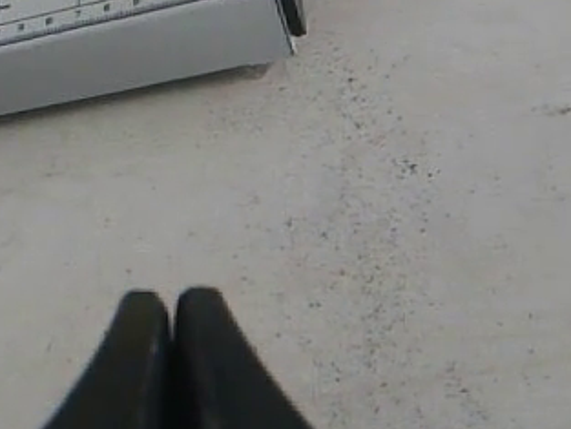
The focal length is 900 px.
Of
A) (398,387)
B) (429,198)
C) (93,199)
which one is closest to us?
(398,387)

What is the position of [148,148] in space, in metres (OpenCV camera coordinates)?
(-0.044, -0.021, 0.289)

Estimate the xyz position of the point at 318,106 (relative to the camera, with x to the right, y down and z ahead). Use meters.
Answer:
(0.010, -0.034, 0.283)

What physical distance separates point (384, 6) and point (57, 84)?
112mm

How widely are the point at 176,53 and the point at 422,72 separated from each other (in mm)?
77

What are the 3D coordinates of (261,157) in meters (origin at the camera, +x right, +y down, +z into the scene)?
(-0.007, -0.017, 0.278)

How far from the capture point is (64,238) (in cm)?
27.9

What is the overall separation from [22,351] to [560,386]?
14.4cm

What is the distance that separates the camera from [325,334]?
0.244 metres

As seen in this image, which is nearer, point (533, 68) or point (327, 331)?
point (327, 331)

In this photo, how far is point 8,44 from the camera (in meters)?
0.276

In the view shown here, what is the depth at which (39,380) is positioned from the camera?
25.6 centimetres

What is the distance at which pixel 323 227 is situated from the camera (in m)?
0.261

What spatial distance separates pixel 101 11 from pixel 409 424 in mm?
149

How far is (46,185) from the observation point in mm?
291

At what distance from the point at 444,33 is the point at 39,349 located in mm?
157

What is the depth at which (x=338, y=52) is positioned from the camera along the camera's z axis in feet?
0.960

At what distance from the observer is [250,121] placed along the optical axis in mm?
286

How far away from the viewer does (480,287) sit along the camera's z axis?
0.794 feet

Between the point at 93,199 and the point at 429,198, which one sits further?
the point at 93,199

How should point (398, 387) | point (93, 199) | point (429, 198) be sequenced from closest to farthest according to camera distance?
point (398, 387) → point (429, 198) → point (93, 199)

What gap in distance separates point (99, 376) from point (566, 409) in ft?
0.514

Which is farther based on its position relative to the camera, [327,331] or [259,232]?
[259,232]
